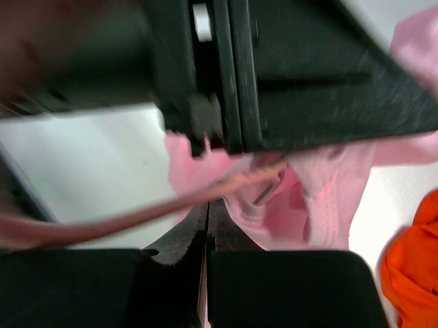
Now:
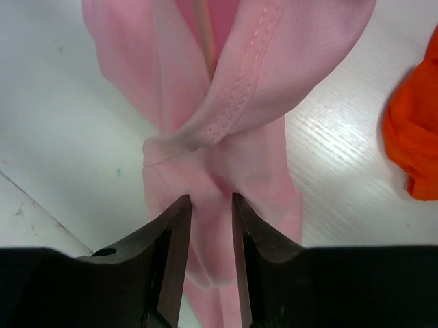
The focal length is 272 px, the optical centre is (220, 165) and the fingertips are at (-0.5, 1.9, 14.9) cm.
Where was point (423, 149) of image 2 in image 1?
[410, 296]
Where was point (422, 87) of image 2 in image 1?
[411, 247]
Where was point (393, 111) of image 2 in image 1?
[389, 260]
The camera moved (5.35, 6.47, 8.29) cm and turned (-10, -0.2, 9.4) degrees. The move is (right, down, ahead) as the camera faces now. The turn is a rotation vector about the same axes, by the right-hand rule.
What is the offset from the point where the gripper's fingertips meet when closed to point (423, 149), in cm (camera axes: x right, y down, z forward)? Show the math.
Same point in image 1: (410, 296)
Lens distortion: small
Corrected for the turn = (410, 296) rotated by (10, 0.2, -9.4) degrees = (415, 212)
Disparity in y = 212 - 149 = 63 px
Pixels from centre = 212 - 165 = 47 px
Depth = (focal length * move down - pixels from centre * move ahead) / disparity = (272 * 6.47 - 47 * 8.29) / 63 = (1759.84 - 389.63) / 63 = 1370.21 / 63 = 21.7 cm
Right of the camera: about 16.5 cm
Down from the camera: about -1.4 cm
From the fingertips = (right, down, depth) - fingertips = (16.5, -1.4, 21.7) - (-0.5, 1.9, 14.9) = (17.0, -3.3, 6.8) cm
Between the fingers? no
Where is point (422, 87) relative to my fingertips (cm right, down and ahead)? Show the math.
Same point in image 1: (411, 247)
Lens distortion: small
Corrected for the turn = (411, 247) rotated by (10, 0.2, -9.4) degrees = (414, 167)
Disparity in y = 167 - 87 = 80 px
Pixels from centre = 167 - 165 = 2 px
Depth = (focal length * move down - pixels from centre * move ahead) / disparity = (272 * 6.47 - 2 * 8.29) / 80 = (1759.84 - 16.58) / 80 = 1743.26 / 80 = 21.8 cm
Right of the camera: about 16.5 cm
Down from the camera: about -6.4 cm
From the fingertips = (right, down, depth) - fingertips = (16.5, -6.4, 21.8) - (-0.5, 1.9, 14.9) = (17.0, -8.3, 6.9) cm
Between the fingers? no
